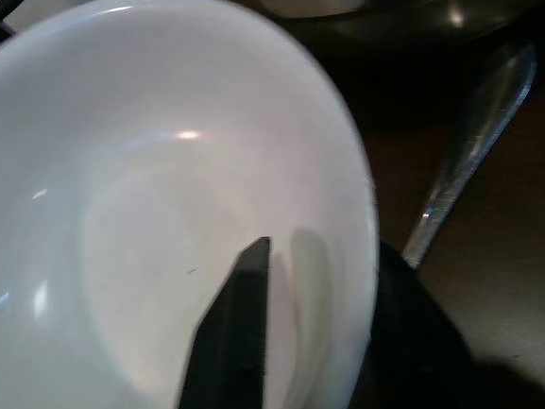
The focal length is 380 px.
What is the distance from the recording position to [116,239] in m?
0.14

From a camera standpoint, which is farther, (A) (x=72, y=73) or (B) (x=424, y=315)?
(A) (x=72, y=73)

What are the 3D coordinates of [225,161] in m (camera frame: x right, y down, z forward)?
(-0.016, -0.015, 0.132)

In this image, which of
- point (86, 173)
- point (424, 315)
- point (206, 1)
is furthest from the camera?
point (86, 173)

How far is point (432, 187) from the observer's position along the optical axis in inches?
5.42

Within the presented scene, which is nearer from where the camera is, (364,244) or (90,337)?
(364,244)

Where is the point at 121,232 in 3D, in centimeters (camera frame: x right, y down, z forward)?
(-5.6, 1.0, 14.1)

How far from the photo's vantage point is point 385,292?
0.07m

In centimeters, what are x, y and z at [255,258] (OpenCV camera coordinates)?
(-0.4, 1.3, 9.0)

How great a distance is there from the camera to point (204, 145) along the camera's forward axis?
0.445ft

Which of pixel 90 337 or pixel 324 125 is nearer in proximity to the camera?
pixel 324 125

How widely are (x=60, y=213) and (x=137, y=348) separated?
0.192 feet

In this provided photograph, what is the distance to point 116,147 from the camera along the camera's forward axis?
0.14 meters

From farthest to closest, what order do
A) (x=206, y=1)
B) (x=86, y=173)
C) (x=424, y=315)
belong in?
(x=86, y=173) > (x=206, y=1) > (x=424, y=315)

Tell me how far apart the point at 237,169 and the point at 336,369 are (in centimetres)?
7.7

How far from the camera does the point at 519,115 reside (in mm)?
134

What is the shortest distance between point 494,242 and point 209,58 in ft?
0.35

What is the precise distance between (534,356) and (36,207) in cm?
17.0

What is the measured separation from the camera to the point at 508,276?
0.388 feet

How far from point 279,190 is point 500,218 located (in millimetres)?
74

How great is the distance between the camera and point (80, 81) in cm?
12.8

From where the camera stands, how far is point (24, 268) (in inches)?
5.45
